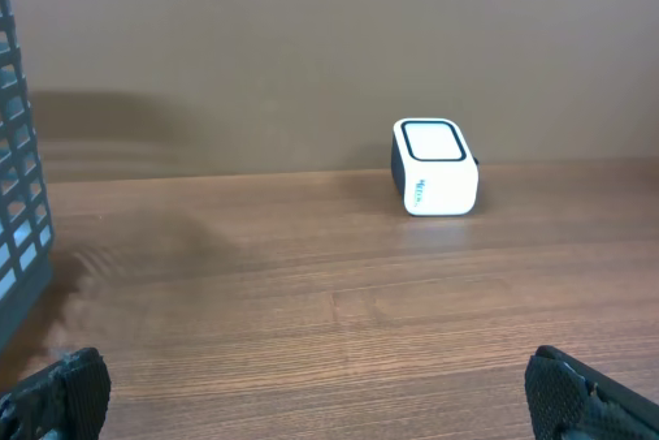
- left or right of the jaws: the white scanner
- right
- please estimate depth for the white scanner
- 50.5 centimetres
